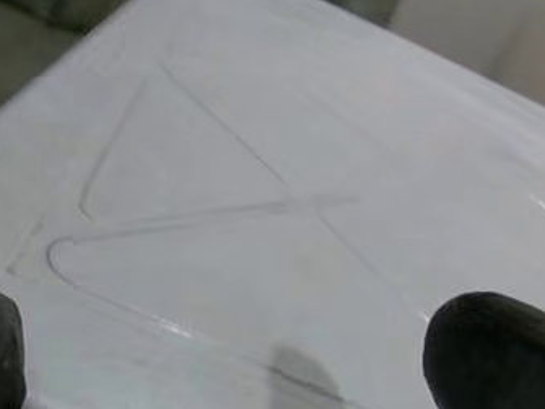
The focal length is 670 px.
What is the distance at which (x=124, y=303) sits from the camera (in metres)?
0.139

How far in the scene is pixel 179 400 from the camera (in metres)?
0.122

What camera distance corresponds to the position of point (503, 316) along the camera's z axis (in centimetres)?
9.2

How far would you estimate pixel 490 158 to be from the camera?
473 mm

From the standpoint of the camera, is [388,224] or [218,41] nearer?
[388,224]

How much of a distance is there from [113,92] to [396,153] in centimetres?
17.2

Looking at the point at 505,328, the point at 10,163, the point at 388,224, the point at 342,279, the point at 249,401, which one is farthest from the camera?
the point at 388,224

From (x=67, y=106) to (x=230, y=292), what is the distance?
3.75 inches

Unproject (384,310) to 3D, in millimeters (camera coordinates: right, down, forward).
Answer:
(33, 32, 198)

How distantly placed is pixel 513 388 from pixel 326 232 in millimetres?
146

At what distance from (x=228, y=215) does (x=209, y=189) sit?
1.5 cm

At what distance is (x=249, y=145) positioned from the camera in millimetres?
270

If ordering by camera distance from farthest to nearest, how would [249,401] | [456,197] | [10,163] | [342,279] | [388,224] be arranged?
[456,197], [388,224], [342,279], [10,163], [249,401]

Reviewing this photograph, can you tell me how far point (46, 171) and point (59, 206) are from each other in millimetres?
16

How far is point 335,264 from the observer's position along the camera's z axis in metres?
0.211

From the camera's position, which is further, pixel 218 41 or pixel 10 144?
pixel 218 41

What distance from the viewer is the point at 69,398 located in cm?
10.8

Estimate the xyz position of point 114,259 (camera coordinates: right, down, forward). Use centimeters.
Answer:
(-3.7, 1.3, 15.2)

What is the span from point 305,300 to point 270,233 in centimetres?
3.3

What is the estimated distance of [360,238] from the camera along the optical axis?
0.240 meters

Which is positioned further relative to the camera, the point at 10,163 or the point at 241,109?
the point at 241,109

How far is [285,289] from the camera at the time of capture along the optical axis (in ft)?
0.593

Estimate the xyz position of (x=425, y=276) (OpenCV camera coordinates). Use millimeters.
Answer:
(53, 26, 239)
